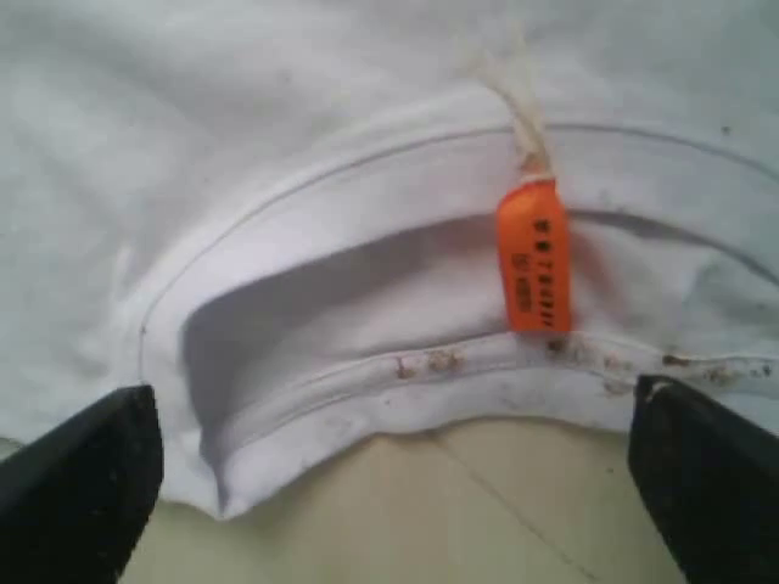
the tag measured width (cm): 1.4
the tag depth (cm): 12.0
